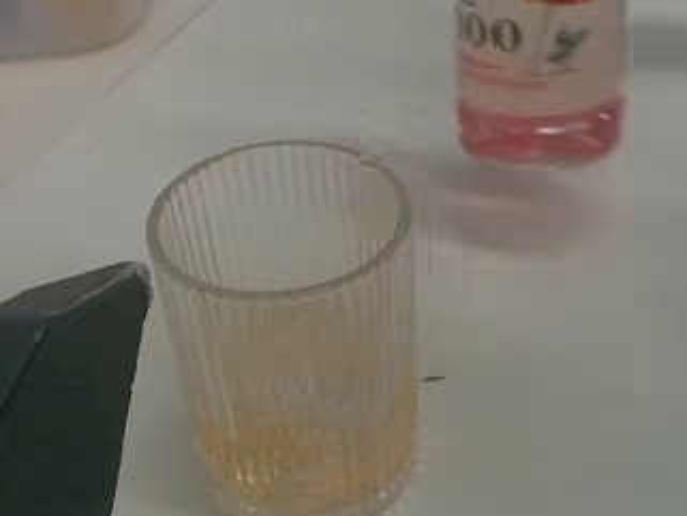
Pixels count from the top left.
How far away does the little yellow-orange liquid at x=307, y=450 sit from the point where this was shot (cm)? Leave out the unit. 22
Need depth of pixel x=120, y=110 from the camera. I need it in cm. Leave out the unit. 46
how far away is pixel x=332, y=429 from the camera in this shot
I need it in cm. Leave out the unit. 22
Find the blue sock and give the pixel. not visible
